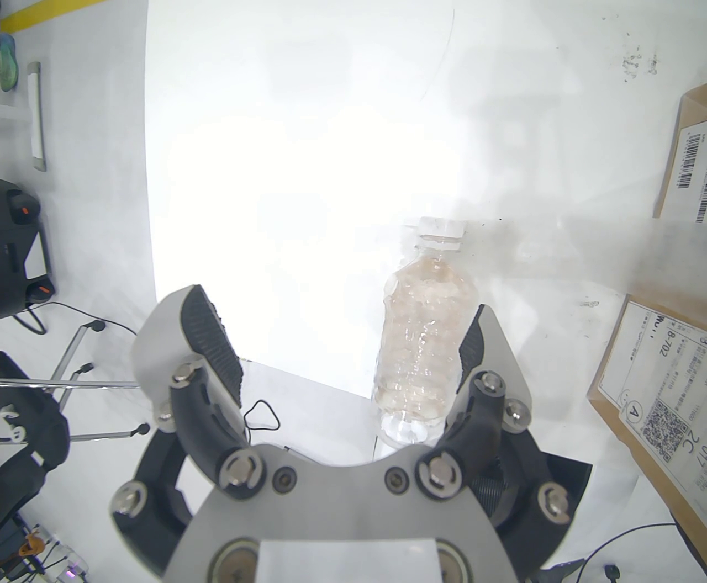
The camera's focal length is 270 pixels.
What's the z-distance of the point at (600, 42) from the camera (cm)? Around 14.6 cm.
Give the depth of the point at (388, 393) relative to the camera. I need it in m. The point at (388, 393) sits about 0.210 m away.
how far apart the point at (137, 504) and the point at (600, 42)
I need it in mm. It comes to 322 mm.
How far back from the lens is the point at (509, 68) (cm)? It's about 16.7 cm away.
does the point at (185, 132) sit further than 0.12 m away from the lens yes
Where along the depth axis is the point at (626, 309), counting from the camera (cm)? About 18.8 cm from the camera.
